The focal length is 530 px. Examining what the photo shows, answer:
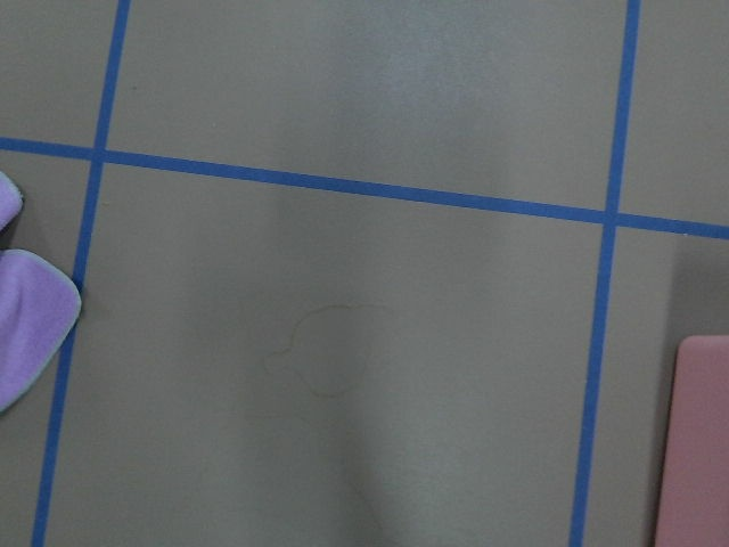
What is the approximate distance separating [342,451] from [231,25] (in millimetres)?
351

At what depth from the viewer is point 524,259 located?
410 mm

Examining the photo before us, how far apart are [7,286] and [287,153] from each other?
240mm

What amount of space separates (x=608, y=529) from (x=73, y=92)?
542 mm

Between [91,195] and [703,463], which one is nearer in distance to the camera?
[703,463]

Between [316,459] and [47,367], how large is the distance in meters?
0.225

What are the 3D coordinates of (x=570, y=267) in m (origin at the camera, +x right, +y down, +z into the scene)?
(0.158, -0.004, 0.408)

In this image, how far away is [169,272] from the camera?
0.418 metres

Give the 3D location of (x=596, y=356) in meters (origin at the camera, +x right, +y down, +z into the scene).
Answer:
(0.177, 0.065, 0.404)

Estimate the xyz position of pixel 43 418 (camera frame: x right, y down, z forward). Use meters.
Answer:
(-0.254, 0.116, 0.415)

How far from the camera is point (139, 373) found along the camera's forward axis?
0.414 meters

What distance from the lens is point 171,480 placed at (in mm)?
410

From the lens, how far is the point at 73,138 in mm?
425

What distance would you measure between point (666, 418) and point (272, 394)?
11.90 inches

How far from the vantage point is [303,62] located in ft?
1.388

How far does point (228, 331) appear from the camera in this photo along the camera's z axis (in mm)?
414

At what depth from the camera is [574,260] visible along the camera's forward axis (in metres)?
0.409

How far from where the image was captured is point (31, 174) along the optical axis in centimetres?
42.4

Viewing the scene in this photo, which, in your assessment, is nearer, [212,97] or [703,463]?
[703,463]

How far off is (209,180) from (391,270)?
0.162 metres
